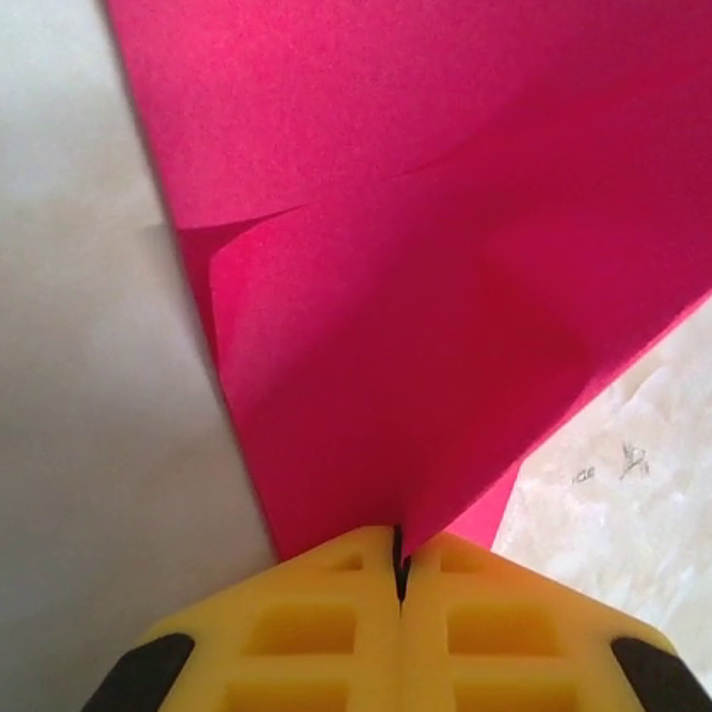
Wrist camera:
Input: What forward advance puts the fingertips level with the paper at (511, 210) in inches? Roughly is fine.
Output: Roughly 1 inch.
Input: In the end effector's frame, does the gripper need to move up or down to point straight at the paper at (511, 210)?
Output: The gripper should go up.
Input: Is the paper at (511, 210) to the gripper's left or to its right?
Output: Right.
